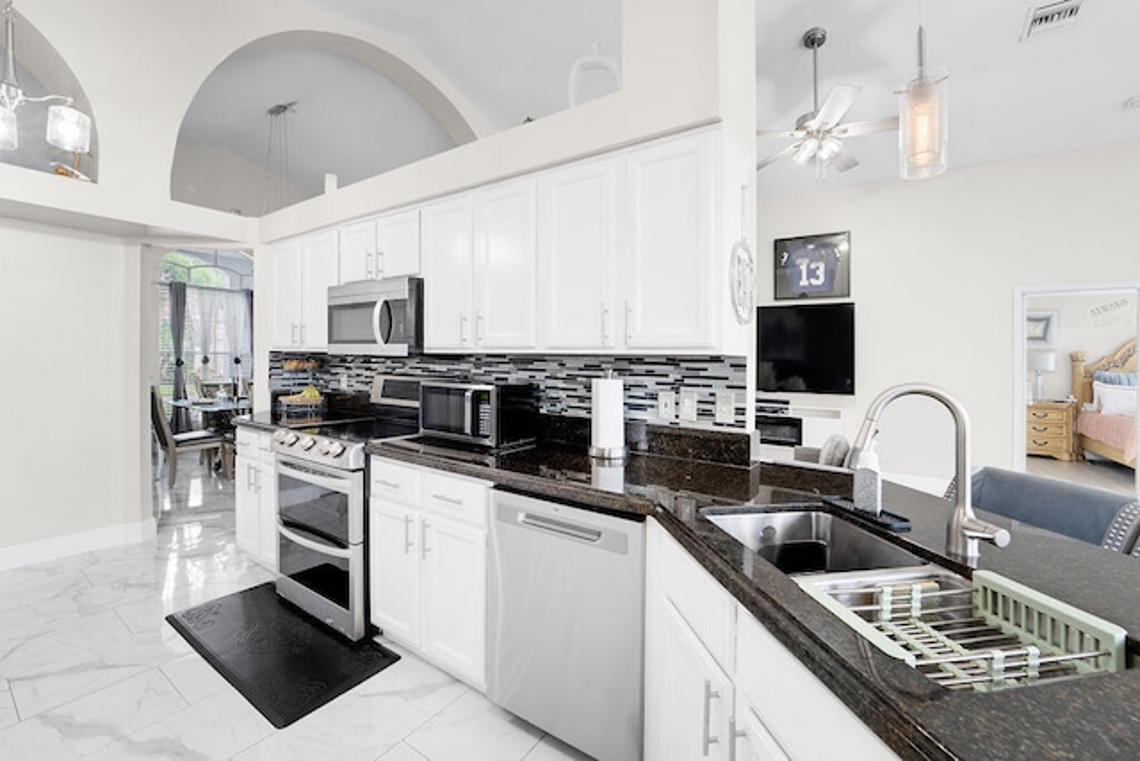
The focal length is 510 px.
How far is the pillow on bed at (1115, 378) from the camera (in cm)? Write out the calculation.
Endpoints: (1093, 377), (1137, 379)
Physical size ~ 37.2 cm
Size in the image = sqrt((1137 - 1093)**2 + (379 - 377)**2) = 44 px
Depth = focal length * physical size / size in the image = 510 * 37.2 / 44 = 431.2 cm
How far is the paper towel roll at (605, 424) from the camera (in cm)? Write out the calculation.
Endpoints: (607, 377), (607, 459)
Physical size ~ 35.8 cm
Size in the image = 459 - 377 = 82 px
Depth = focal length * physical size / size in the image = 510 * 35.8 / 82 = 222.7 cm
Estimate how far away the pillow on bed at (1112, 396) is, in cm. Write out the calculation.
Endpoints: (1093, 396), (1137, 396)
Physical size ~ 37.3 cm
Size in the image = 1137 - 1093 = 44 px
Depth = focal length * physical size / size in the image = 510 * 37.3 / 44 = 432.3 cm
